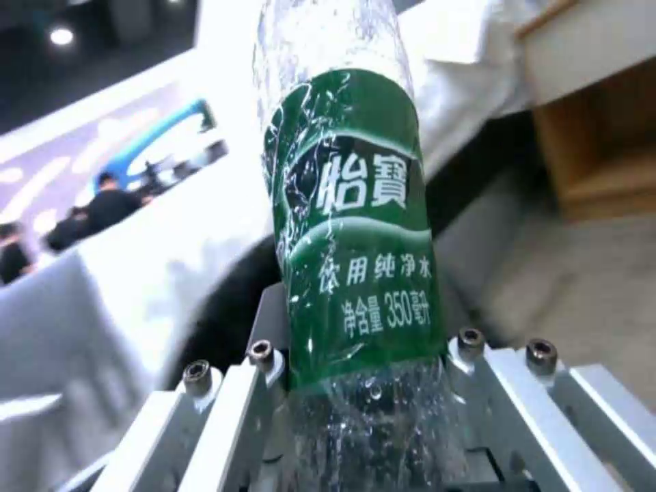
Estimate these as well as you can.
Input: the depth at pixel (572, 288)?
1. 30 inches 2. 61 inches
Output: 1. 30 inches
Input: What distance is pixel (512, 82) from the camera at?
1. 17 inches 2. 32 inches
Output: 2. 32 inches
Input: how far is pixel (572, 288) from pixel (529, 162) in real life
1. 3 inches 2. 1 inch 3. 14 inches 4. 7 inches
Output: 3. 14 inches
